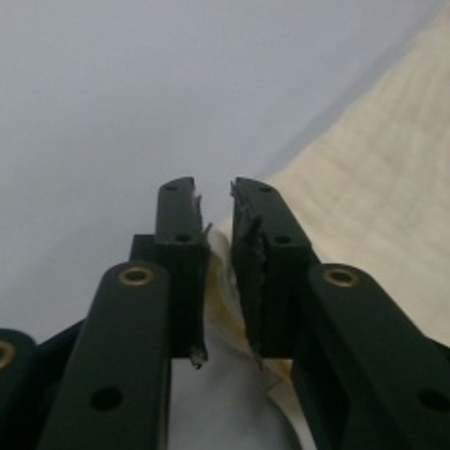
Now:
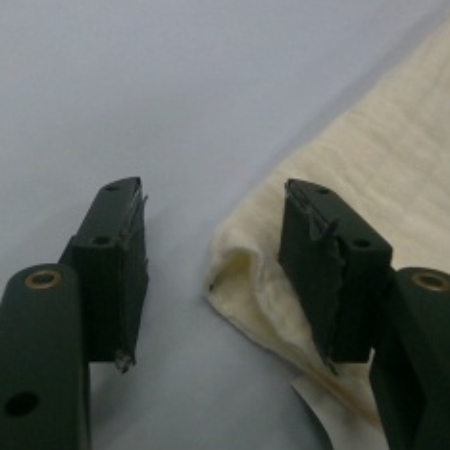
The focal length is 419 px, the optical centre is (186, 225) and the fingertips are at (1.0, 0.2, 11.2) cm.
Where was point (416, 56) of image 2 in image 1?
[376, 90]
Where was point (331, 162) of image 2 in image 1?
[301, 186]
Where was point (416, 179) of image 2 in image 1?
[375, 203]
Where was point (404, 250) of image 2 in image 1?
[366, 265]
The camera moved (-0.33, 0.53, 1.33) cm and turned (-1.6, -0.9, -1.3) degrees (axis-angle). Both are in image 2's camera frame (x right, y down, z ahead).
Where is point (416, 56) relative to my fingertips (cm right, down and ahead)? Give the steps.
Match in image 1: (376, 90)
Lens distortion: small
With the camera's turn undone = (376, 90) rotated by (1.6, 0.9, 1.3) degrees = (389, 80)
Parallax in x = 389 - 416 = -27 px
Pixels from centre = 389 - 186 = 203 px
Depth = (focal length * move right - pixels from centre * move ahead) / parallax = (419 * (-0.33) - 203 * 1.33) / (-27) = (-138.27 - 269.99) / (-27) = -408.26 / (-27) = 15.1 cm
Right of the camera = (x - centre x) * depth / focal length = (416 - 186) * 15.1 / 419 = 8.3 cm
Down from the camera = (y - centre y) * depth / focal length = (56 - 225) * 15.1 / 419 = -6.1 cm
From the fingertips = (right, down, depth) - fingertips = (8.3, -6.1, 15.1) - (1.0, 0.2, 11.2) = (7.3, -6.3, 3.9) cm
Would the fingertips close on that exact spot? no
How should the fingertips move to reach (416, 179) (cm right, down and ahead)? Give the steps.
Match in image 1: (375, 203)
Lens distortion: small
With the camera's turn undone = (375, 203) rotated by (1.6, 0.9, 1.3) degrees = (384, 195)
Parallax in x = 384 - 416 = -32 px
Pixels from centre = 384 - 186 = 198 px
Depth = (focal length * move right - pixels from centre * move ahead) / parallax = (419 * (-0.33) - 198 * 1.33) / (-32) = (-138.27 - 263.34) / (-32) = -401.61 / (-32) = 12.6 cm
Right of the camera = (x - centre x) * depth / focal length = (416 - 186) * 12.6 / 419 = 6.9 cm
Down from the camera = (y - centre y) * depth / focal length = (179 - 225) * 12.6 / 419 = -1.4 cm
From the fingertips = (right, down, depth) - fingertips = (6.9, -1.4, 12.6) - (1.0, 0.2, 11.2) = (5.9, -1.6, 1.4) cm
Would the fingertips close on that exact spot? no
